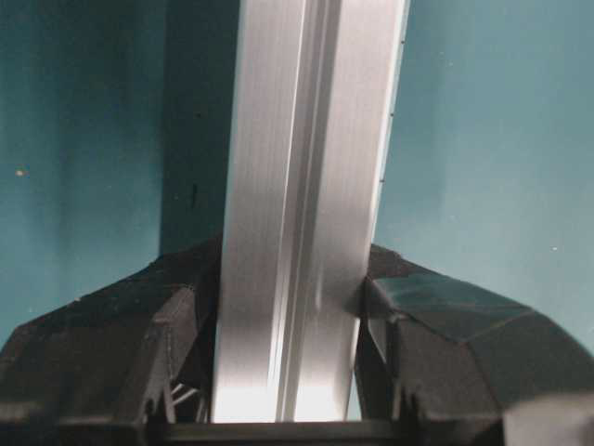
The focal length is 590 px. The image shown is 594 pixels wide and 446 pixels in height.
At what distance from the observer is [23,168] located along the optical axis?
17.3 centimetres

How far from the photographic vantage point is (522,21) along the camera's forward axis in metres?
0.17

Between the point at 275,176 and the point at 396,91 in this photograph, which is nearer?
the point at 275,176

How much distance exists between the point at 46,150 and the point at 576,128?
6.16 inches

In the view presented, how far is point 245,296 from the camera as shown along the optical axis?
0.12 metres

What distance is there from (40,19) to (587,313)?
7.43 inches

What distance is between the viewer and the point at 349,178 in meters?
0.12

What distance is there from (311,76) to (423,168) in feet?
0.24

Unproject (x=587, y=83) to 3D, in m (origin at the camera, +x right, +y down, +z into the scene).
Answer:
(0.088, -0.040, 0.171)

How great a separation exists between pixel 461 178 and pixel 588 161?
39 millimetres

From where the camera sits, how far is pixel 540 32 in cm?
16.7

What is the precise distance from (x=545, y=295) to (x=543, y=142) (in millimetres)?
49

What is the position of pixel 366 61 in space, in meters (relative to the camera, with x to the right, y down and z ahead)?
(0.015, -0.030, 0.112)

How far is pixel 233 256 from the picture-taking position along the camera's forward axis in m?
0.12

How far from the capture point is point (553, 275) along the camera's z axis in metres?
0.19

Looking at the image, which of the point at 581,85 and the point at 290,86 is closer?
the point at 290,86

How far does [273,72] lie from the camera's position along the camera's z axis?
0.11 m

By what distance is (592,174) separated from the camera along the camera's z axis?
17.9 cm

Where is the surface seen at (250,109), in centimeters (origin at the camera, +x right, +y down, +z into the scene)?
(-0.7, -2.1, 11.3)
